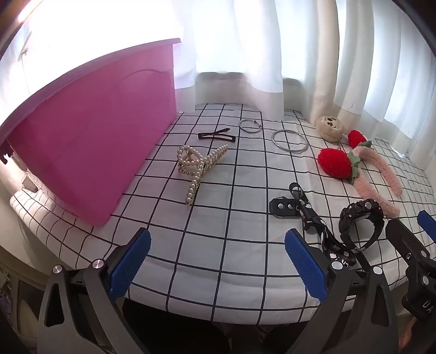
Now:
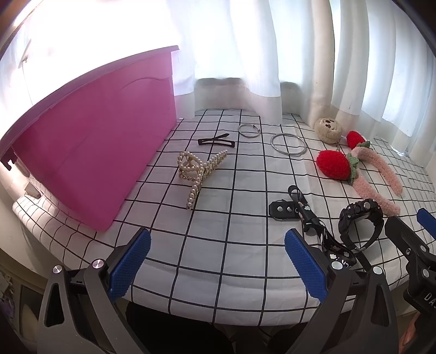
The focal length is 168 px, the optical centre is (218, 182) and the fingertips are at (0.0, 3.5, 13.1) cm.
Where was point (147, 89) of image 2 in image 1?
[147, 81]
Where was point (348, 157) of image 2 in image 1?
[350, 156]
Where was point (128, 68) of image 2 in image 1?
[129, 59]
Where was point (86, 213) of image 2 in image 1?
[83, 207]
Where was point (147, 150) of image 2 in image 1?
[146, 143]
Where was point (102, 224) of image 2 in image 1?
[99, 219]
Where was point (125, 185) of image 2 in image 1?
[123, 179]
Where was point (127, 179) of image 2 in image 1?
[125, 173]
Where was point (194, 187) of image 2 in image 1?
[194, 182]
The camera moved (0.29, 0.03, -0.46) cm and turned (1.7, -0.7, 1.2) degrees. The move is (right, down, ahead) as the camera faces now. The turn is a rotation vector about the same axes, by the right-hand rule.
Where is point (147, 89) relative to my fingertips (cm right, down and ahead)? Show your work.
Same point in image 1: (147, 81)
Lens distortion: too large to triangulate
Depth by eye ≈ 21.4 cm
Right of the camera ≈ -11.0 cm
Down from the camera ≈ -14.4 cm
From the fingertips = (right, down, depth) − fingertips = (-11.0, -14.4, 21.4) − (0.0, 3.5, 13.1) = (-11.0, -17.9, 8.3) cm
Between the fingers? no
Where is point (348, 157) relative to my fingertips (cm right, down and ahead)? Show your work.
Same point in image 1: (350, 156)
Lens distortion: too large to triangulate
Depth by eye ≈ 23.2 cm
Right of the camera ≈ 23.3 cm
Down from the camera ≈ -4.5 cm
From the fingertips = (right, down, depth) − fingertips = (23.3, -4.5, 23.2) − (0.0, 3.5, 13.1) = (23.3, -8.0, 10.1) cm
Between the fingers? no
